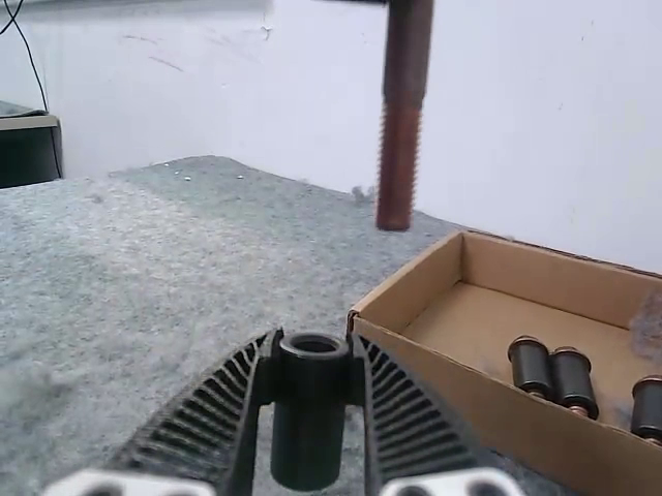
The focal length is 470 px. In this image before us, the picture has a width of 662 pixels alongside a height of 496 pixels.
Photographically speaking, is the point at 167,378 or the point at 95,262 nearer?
the point at 167,378

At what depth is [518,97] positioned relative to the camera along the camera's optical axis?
430 millimetres

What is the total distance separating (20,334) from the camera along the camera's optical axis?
0.946 ft

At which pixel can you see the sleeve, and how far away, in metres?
(309,403), 0.121 metres

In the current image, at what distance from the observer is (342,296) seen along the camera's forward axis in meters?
0.347

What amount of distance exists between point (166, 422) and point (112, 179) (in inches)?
22.66

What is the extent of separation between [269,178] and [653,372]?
48.2cm

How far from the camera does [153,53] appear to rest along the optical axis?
77.0 centimetres

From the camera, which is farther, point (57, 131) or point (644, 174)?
point (57, 131)

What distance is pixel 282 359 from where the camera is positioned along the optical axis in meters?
0.122

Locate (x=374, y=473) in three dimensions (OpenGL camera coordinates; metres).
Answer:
(0.008, -0.039, -0.080)

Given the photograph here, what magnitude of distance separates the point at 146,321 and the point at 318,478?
0.214 metres

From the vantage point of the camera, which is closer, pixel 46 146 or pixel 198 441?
pixel 198 441

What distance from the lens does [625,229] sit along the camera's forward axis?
0.407m

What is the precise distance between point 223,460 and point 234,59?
64.9 cm

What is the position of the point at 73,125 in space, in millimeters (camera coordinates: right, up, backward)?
(-562, 266, -1045)

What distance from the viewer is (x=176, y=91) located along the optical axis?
29.72 inches

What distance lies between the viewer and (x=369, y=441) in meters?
0.088
